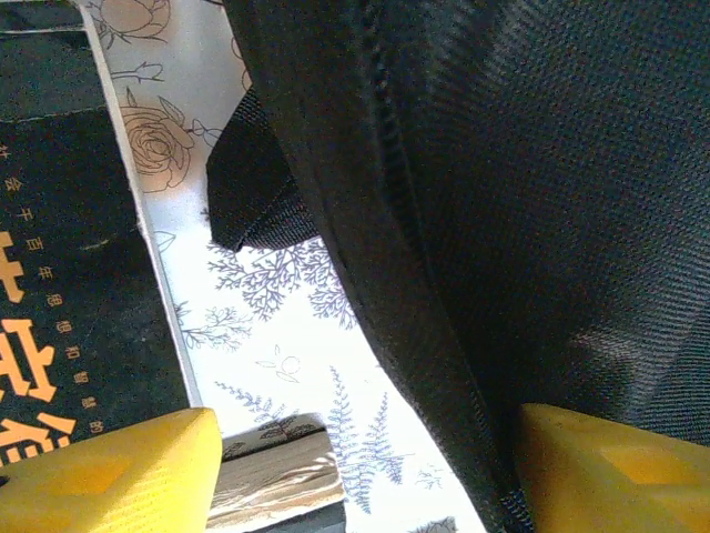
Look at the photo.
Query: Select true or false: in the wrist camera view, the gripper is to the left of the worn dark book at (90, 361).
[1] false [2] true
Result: 1
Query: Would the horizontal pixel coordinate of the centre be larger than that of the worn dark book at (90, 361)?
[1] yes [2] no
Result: 1
